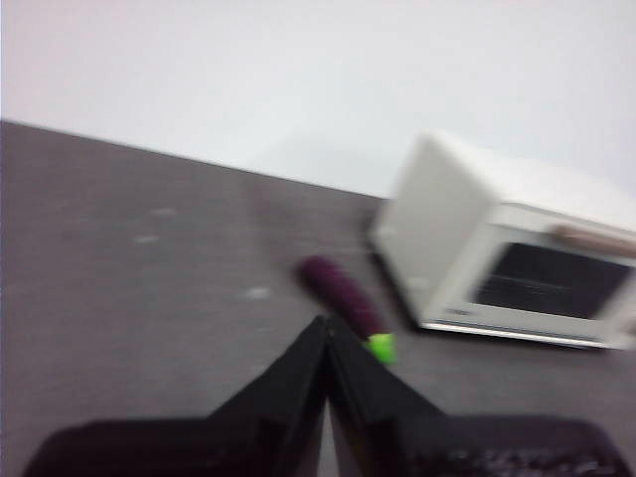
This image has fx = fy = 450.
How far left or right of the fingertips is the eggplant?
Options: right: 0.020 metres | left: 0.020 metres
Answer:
right: 0.020 metres
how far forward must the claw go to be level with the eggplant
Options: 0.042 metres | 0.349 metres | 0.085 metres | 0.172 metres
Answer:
0.349 metres
